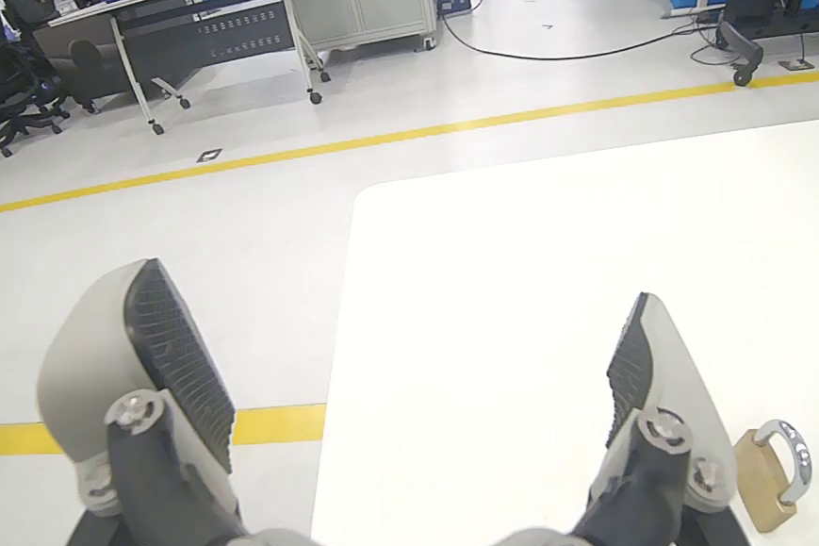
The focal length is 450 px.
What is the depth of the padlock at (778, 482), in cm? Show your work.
Real span ≈ 4.3 cm
Endpoints: (756, 429), (792, 515)
Span in pixels = √((792 - 756)² + (515 - 429)²) = 93 px
Distance = focal length · real span / span in pixels = 450 · 4.3 / 93 = 20.8 cm
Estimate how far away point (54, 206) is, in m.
2.403
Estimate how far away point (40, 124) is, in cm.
350.1
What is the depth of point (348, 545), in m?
0.265
